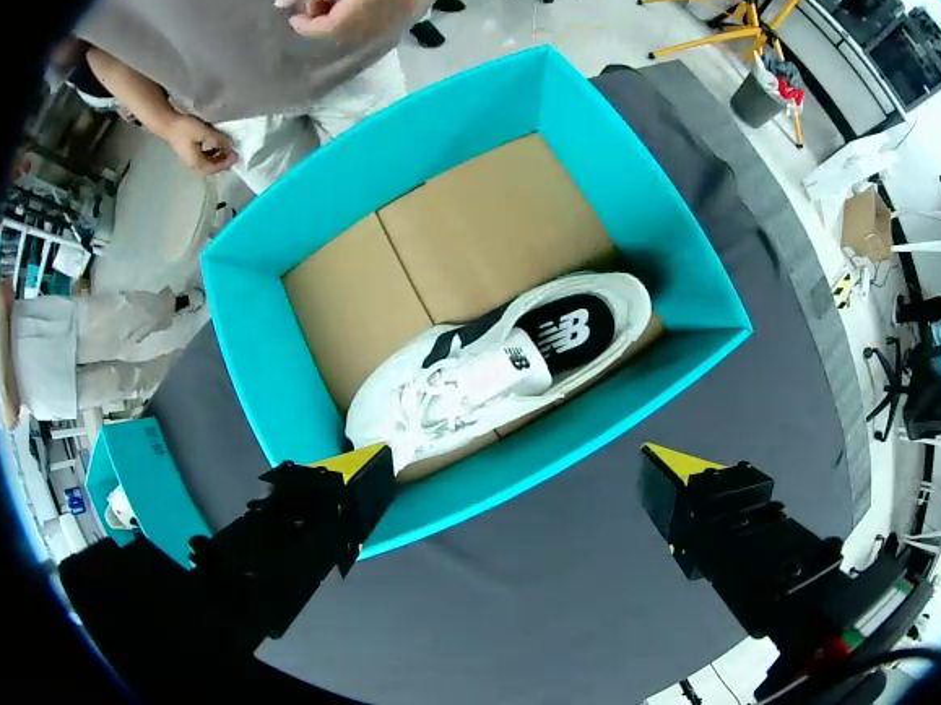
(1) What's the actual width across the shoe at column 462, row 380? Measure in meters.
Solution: 0.085m
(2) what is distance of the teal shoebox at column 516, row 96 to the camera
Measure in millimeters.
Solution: 280mm
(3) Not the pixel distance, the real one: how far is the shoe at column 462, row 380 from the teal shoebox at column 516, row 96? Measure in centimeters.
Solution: 26.9cm
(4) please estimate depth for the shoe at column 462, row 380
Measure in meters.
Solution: 0.254m
